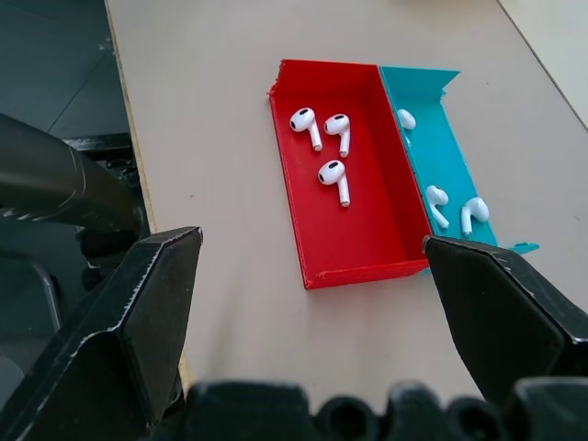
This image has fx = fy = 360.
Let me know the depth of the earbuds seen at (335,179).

24.1 cm

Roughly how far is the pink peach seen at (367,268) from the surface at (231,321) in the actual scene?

No pink peach in this image

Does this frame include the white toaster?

No

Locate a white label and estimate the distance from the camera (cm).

White label not visible

